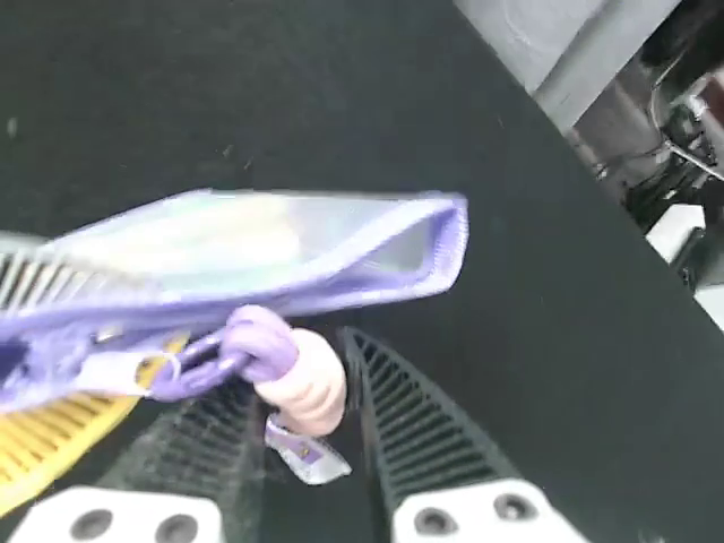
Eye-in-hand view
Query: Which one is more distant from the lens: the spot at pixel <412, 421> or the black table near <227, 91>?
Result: black table near <227, 91>
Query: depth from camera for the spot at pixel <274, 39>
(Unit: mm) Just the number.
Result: 367
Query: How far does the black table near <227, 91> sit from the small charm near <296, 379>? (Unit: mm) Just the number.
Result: 286
